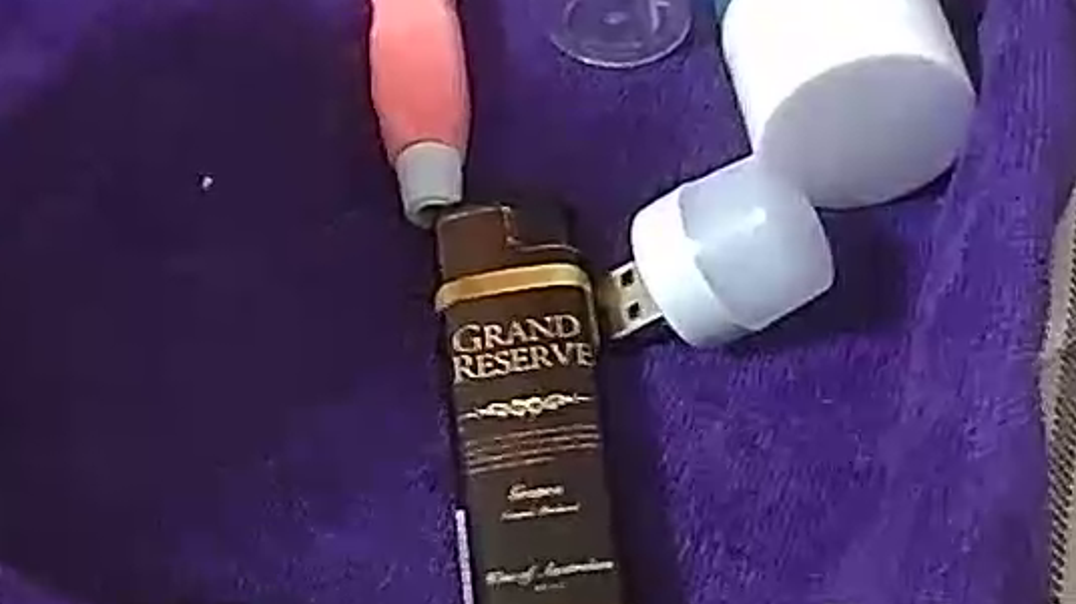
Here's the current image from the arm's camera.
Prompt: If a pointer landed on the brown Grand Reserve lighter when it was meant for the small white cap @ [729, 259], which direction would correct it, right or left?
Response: right

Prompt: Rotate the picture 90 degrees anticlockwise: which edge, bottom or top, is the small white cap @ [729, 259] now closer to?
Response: top

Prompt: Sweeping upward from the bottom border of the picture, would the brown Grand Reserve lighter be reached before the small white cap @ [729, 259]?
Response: yes

